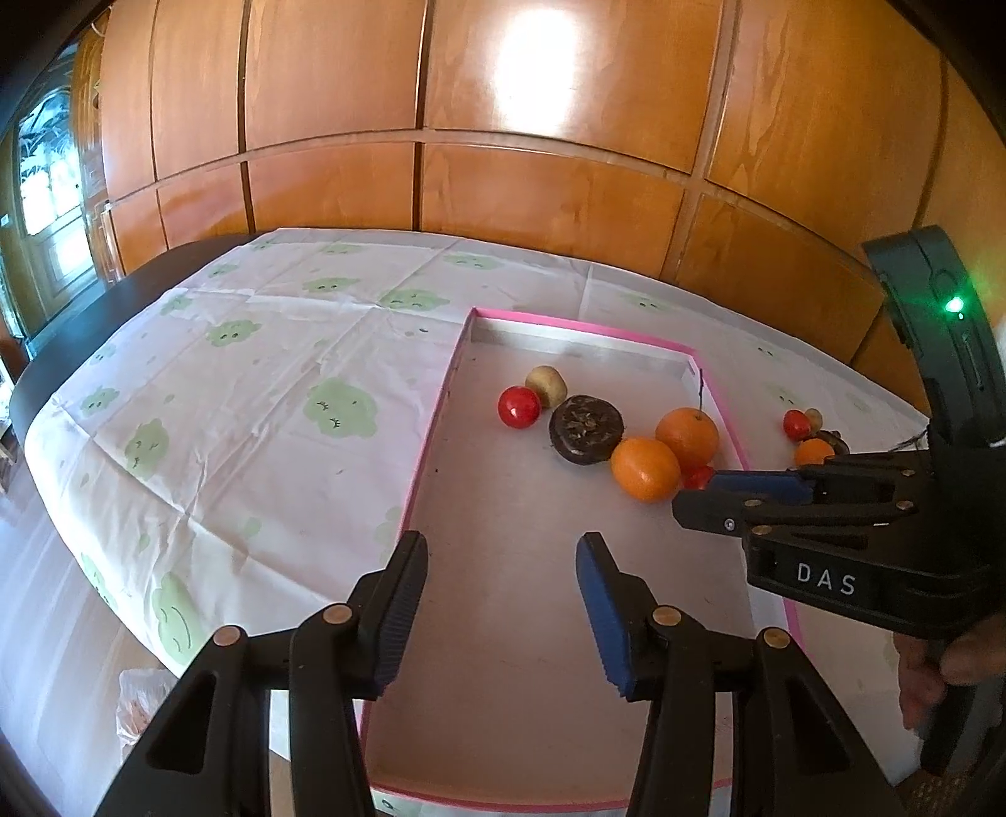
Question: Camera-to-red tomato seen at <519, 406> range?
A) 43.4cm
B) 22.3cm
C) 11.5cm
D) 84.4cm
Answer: B

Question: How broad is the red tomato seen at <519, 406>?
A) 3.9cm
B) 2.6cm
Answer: B

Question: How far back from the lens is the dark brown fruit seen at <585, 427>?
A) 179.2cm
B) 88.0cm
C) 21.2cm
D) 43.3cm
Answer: C

